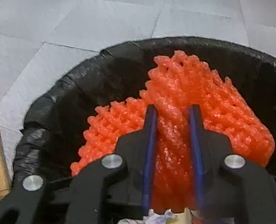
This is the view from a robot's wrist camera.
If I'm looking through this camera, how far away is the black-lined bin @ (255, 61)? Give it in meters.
0.285 meters

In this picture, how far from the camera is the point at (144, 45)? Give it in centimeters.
28.5 centimeters

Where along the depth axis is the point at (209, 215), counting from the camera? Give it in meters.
0.074 meters

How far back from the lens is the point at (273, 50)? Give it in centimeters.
115.3 centimeters

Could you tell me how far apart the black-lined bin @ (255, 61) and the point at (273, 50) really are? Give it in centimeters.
105.3 centimeters

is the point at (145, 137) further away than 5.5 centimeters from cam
yes

